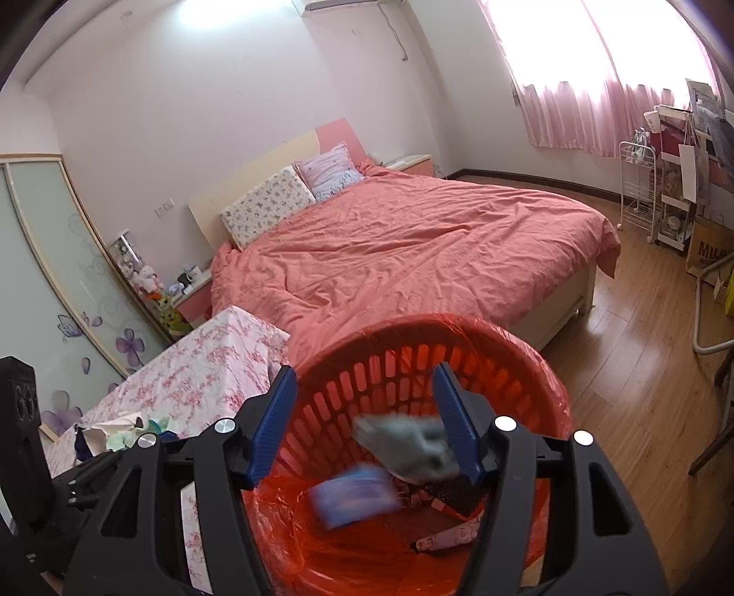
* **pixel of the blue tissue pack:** [350, 500]
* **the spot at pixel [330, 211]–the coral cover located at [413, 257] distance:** 0.98m.
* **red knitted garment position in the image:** Not in view.
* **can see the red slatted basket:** Yes.
